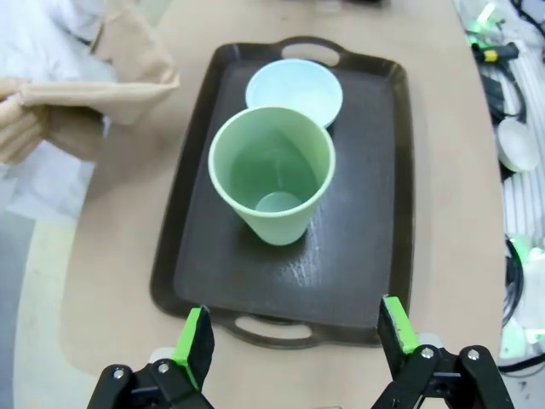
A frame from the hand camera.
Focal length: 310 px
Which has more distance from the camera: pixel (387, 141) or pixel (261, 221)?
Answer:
pixel (387, 141)
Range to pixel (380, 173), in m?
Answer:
0.373
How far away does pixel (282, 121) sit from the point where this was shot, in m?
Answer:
0.236
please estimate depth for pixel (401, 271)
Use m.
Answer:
0.324
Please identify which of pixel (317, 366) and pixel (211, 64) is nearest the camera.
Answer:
pixel (317, 366)
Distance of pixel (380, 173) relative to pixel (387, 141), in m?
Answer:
0.050
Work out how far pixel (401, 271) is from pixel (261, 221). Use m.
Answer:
0.200
